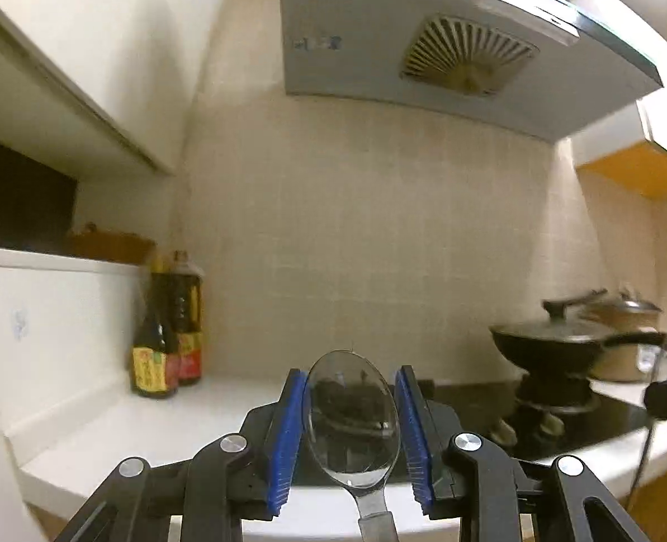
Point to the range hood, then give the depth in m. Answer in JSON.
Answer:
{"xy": [437, 36], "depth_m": 0.608}

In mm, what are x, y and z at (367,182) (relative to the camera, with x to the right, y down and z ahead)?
(88, -233, 883)

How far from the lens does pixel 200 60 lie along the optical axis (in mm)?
815

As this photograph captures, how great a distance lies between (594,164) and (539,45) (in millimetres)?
574

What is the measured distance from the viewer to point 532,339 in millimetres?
567

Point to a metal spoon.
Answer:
(351, 422)

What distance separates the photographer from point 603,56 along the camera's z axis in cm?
47.4

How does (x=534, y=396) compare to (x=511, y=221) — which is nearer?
(x=534, y=396)

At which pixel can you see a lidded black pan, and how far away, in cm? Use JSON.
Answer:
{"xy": [571, 343], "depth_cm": 51.5}

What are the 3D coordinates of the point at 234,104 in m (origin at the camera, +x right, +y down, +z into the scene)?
(-0.282, -0.470, 0.865)

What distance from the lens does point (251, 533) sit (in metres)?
0.245

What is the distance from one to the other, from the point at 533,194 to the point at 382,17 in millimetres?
697

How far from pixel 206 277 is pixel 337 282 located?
0.337 metres

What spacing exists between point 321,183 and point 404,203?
0.737ft

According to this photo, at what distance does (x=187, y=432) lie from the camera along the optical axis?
1.480ft

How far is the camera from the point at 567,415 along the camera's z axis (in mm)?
513

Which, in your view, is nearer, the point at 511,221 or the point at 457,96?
the point at 457,96

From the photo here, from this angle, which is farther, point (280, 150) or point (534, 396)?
point (280, 150)

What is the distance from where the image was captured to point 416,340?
0.873 m

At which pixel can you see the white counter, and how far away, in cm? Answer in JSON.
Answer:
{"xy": [141, 438], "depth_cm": 40.0}

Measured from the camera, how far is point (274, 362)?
2.750ft
